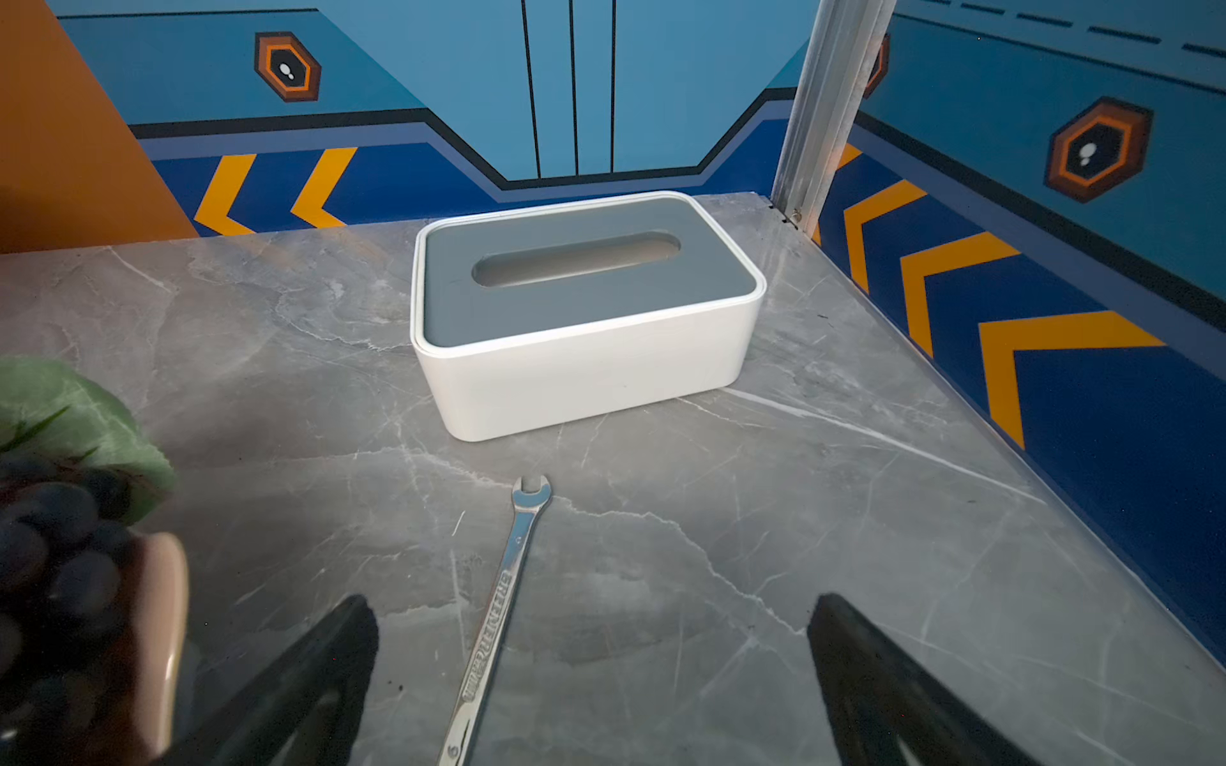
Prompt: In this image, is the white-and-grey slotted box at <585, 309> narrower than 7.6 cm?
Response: No

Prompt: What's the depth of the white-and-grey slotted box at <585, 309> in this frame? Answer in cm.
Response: 20.9 cm

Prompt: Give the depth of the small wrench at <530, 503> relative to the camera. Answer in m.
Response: 0.201 m

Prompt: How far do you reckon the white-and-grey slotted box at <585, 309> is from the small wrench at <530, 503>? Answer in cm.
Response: 9.0 cm

